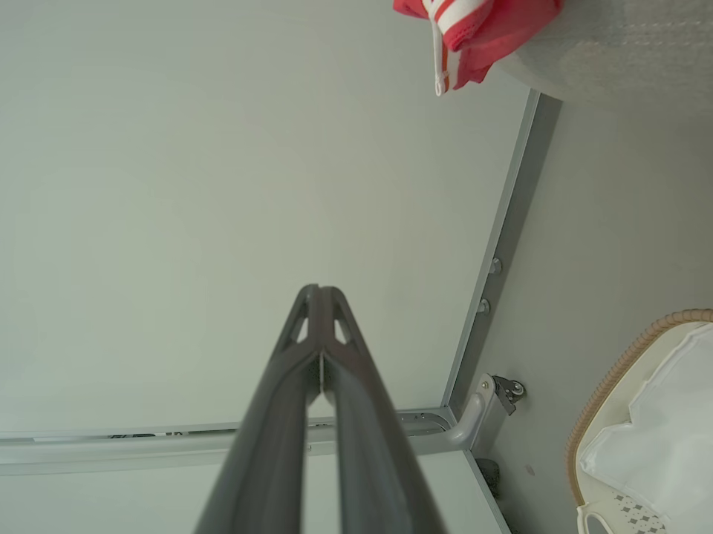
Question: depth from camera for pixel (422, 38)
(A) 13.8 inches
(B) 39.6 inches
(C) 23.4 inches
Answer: (C) 23.4 inches

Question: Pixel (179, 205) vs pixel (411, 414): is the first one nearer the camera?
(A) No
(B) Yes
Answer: (B) Yes

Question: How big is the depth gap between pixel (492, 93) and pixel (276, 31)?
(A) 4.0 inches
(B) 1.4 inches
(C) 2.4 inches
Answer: (A) 4.0 inches

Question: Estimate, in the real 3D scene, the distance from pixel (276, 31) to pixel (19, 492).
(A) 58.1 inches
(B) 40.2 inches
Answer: (B) 40.2 inches

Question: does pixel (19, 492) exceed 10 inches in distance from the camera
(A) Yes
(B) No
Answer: (A) Yes

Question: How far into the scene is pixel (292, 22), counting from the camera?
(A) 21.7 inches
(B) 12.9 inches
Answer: (A) 21.7 inches

